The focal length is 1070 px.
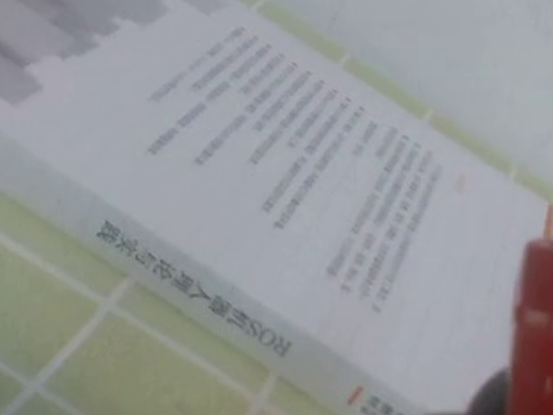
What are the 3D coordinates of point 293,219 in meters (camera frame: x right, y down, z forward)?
(0.005, 0.004, 0.337)

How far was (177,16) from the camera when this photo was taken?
0.41 metres

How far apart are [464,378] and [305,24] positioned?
10.17 inches

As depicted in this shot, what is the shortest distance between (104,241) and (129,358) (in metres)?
0.04

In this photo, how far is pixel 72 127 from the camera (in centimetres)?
31.7

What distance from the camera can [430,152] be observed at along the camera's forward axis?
43.3 centimetres

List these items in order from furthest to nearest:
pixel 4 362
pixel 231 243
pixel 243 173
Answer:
pixel 243 173, pixel 231 243, pixel 4 362

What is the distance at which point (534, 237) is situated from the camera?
16.35 inches

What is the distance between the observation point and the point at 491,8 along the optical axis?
1.677 feet

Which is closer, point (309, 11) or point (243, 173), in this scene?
point (243, 173)

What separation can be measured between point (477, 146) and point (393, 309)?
209 mm

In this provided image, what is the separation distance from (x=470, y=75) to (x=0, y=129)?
283 mm

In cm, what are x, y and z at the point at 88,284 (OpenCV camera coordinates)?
(-5.1, 2.1, 28.7)

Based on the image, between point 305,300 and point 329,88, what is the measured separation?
5.75 inches

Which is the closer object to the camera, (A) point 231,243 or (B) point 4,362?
(B) point 4,362

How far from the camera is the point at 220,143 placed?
353 millimetres

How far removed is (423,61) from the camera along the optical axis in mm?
526

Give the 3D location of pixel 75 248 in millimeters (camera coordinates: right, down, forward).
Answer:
(-56, 11, 297)

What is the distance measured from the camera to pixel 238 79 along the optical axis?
0.40 m

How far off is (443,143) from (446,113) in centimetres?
8.7

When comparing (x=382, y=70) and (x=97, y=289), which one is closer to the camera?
(x=97, y=289)

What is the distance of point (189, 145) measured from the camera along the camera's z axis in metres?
0.34

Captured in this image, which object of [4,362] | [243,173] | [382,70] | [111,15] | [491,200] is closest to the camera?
[4,362]
